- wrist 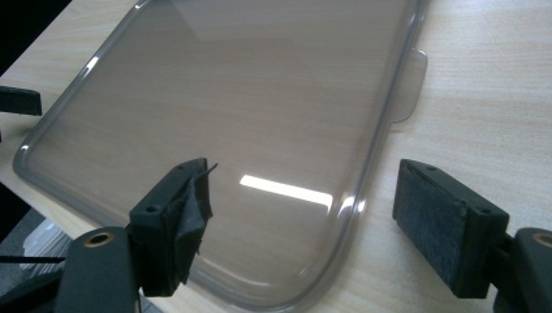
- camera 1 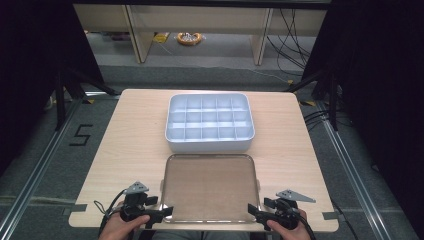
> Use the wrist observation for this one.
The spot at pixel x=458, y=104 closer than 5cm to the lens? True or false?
false
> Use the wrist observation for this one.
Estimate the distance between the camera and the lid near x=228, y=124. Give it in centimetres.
about 18.2cm
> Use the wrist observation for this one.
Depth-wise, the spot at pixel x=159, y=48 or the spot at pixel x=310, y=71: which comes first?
the spot at pixel x=310, y=71
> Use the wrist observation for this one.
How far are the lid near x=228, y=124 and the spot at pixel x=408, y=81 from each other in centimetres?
about 10.6cm
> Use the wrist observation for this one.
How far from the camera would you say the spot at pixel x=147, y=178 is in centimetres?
about 18.8cm
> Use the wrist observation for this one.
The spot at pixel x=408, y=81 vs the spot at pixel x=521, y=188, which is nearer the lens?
the spot at pixel x=521, y=188
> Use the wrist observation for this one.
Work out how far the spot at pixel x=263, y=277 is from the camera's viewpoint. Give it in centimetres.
about 12.5cm
